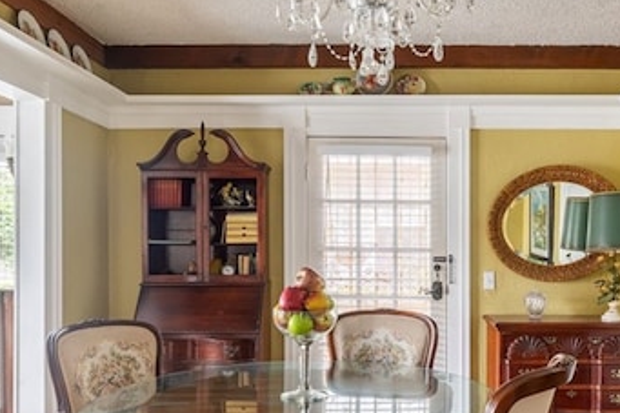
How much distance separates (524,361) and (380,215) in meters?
1.33

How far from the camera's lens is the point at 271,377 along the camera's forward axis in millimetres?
2600

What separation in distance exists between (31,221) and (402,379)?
2.19 metres

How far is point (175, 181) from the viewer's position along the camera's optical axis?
405 cm

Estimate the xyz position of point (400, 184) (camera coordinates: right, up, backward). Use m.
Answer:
(0.63, 0.15, -4.14)

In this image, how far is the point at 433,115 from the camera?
13.5ft

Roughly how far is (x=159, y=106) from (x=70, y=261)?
119 cm

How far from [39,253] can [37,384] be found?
0.70 m

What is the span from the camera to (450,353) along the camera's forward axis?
401 centimetres

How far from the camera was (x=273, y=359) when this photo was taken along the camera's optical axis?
163 inches

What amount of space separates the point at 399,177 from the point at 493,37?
1086 millimetres

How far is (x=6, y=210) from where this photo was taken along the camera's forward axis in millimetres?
4334

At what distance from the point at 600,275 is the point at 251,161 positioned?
244 centimetres

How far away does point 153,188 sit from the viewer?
160 inches

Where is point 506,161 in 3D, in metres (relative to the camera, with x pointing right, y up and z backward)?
(1.34, 0.31, -4.07)

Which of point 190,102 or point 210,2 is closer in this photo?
point 210,2

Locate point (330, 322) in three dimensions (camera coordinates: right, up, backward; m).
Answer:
(0.07, -0.41, -2.14)

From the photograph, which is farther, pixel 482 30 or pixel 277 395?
pixel 482 30

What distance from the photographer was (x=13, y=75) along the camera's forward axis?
126 inches

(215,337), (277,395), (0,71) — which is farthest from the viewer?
(215,337)

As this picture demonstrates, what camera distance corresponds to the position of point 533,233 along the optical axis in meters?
4.01

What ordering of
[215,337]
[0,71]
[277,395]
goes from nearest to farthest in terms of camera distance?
[277,395] < [0,71] < [215,337]
